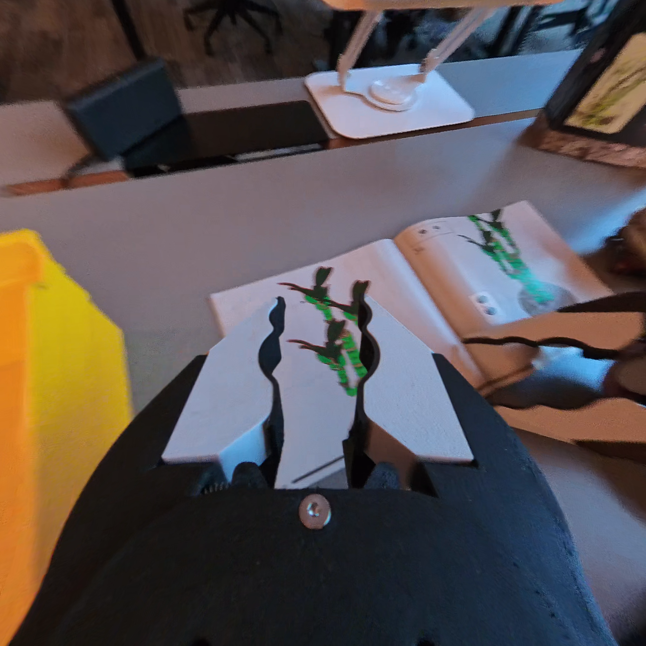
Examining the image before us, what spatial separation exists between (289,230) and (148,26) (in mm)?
2828

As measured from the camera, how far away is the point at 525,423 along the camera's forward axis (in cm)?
19.0

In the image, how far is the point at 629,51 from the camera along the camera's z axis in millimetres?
291

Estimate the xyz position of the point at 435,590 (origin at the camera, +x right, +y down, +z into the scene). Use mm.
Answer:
(17, 41, 41)

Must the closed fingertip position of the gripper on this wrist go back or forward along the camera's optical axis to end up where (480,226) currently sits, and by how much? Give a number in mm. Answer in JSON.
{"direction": "forward", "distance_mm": 158}

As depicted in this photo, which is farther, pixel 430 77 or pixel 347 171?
pixel 430 77

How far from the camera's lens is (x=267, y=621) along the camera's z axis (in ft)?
0.127

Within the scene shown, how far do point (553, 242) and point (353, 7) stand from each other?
12.46 inches

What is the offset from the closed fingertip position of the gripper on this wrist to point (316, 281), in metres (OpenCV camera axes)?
(-0.006, -0.026, 0.112)

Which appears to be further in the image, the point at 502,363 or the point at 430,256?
the point at 430,256

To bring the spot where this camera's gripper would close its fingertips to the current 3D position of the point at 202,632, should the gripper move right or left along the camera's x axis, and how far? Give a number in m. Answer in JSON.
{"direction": "left", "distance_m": 0.016}

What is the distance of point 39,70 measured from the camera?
1.584m

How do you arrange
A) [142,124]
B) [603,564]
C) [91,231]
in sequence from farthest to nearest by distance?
1. [142,124]
2. [91,231]
3. [603,564]

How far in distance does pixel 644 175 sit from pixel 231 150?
564 mm

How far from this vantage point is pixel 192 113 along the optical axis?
0.363 m

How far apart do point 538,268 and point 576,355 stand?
0.323 feet

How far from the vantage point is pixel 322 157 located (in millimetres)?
344

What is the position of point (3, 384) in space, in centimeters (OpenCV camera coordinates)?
(-23.5, 4.5, 20.0)

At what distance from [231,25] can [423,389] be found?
290.8 cm

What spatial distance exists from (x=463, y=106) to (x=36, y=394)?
0.576 m

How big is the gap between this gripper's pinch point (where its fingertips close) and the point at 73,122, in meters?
0.336

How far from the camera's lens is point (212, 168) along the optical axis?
12.68 inches

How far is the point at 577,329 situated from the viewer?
0.603ft

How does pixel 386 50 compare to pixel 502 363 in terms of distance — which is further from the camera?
pixel 386 50

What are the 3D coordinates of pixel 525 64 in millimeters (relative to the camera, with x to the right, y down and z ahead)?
(372, -474, 497)

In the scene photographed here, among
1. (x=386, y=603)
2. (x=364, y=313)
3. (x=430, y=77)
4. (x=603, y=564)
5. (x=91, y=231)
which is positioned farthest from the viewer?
(x=430, y=77)

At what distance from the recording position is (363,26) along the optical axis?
1.022ft
